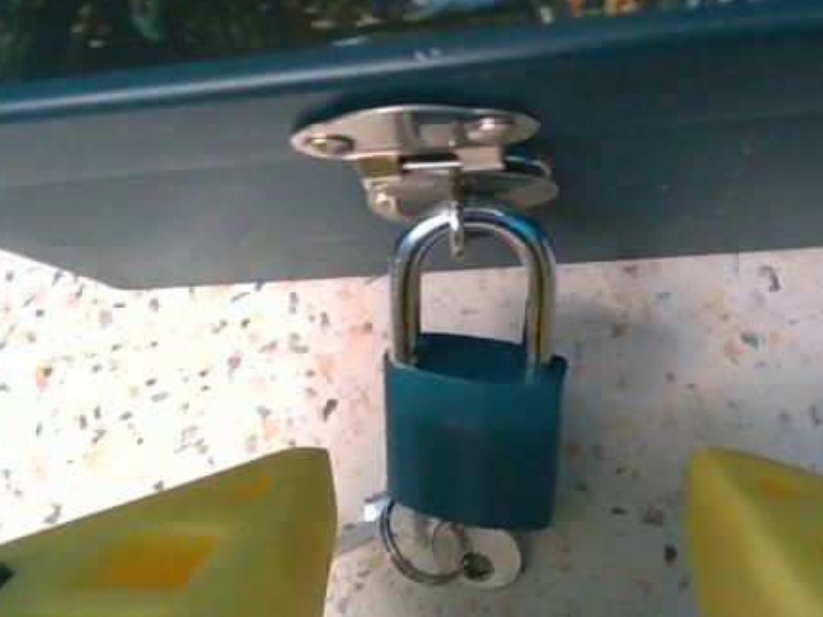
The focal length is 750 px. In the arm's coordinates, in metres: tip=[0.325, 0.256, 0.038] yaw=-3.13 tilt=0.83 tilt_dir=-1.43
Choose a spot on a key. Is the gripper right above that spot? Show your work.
Key: pixel (478, 572)
Going straight down, the gripper lands at: (508, 485)
Gap right in the image ≈ -0.009 m
Gap up in the image ≈ -0.013 m
Image right, in the arm's axes = (cos(yaw), sin(yaw)) = (cos(-3.13), sin(-3.13)) = (-1.000, -0.012)
Image up, in the arm's axes = (-sin(yaw), cos(yaw)) = (0.012, -1.000)
Move = gap right * image right + gap up * image up = -0.009 * (-1.000, -0.012) + (-0.013) * (0.012, -1.000) = (0.009, 0.013) m
Goal = tip + move = (0.325, 0.256) + (0.009, 0.013) = (0.334, 0.269) m
Length of the move = sqrt(0.009^2 + 0.013^2) = 0.016 m
Lined up (within 0.02 m)? 0.016 < 0.02, so yes
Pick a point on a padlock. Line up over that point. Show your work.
Padlock: pixel (478, 432)
Going straight down, the gripper lands at: (508, 485)
Gap right in the image ≈ -0.003 m
Gap up in the image ≈ 0.006 m
Image right, in the arm's axes = (cos(yaw), sin(yaw)) = (cos(-3.13), sin(-3.13)) = (-1.000, -0.012)
Image up, in the arm's axes = (-sin(yaw), cos(yaw)) = (0.012, -1.000)
Move = gap right * image right + gap up * image up = -0.003 * (-1.000, -0.012) + 0.006 * (0.012, -1.000) = (0.003, -0.006) m
Goal = tip + move = (0.325, 0.256) + (0.003, -0.006) = (0.328, 0.250) m
Length of the move = sqrt(0.003^2 + (-0.006)^2) = 0.007 m
Lined up before moving (within 0.02 m)? 0.007 < 0.02, so yes
